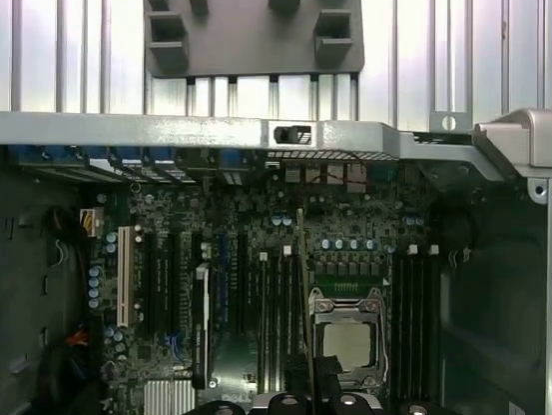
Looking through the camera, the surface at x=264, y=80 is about 39 cm away.
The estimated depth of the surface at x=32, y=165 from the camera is 25 cm.
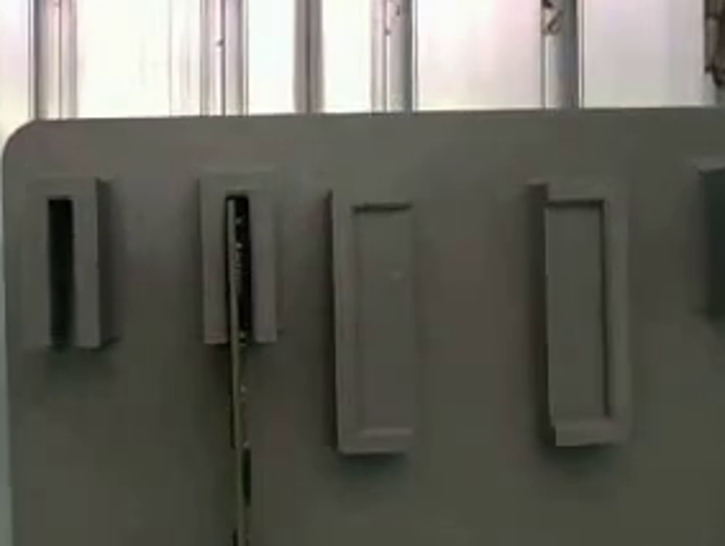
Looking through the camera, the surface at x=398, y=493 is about 23 cm away.
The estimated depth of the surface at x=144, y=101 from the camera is 23 cm.
